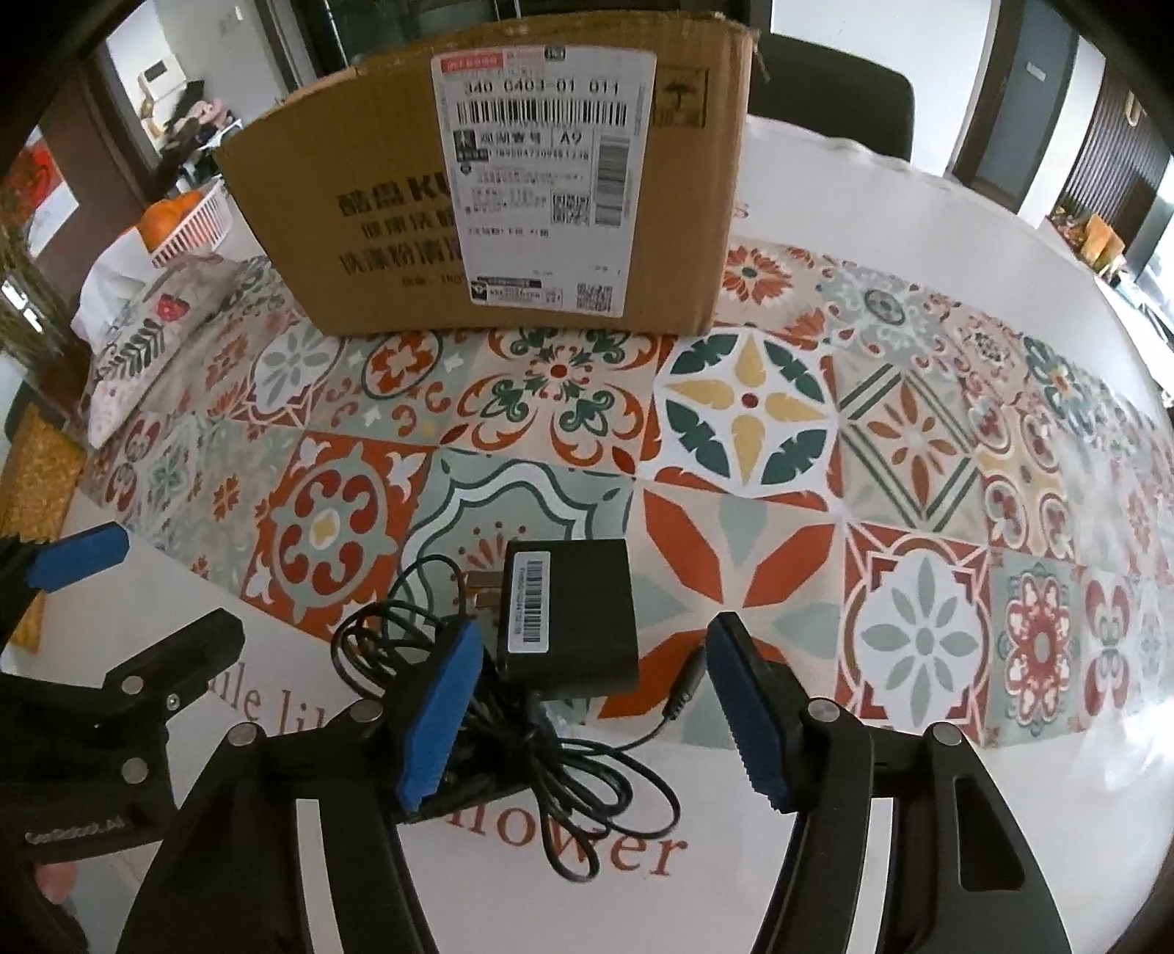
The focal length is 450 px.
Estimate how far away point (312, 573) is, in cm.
18.2
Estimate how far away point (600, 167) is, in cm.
13.0
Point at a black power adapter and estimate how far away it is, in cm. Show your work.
Location: (569, 614)
Edges: (500, 621), (634, 617)
Span in the image = √((634 − 500)² + (621 − 617)²) = 134 px
Actual span ≈ 4.0 cm
Depth = focal length × actual span / span in the image = 450 × 4.0 / 134 = 13.4 cm
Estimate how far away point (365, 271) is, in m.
0.18
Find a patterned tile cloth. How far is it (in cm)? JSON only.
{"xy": [935, 518], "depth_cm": 16.9}
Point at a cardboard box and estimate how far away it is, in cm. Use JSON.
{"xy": [340, 180], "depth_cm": 13.1}
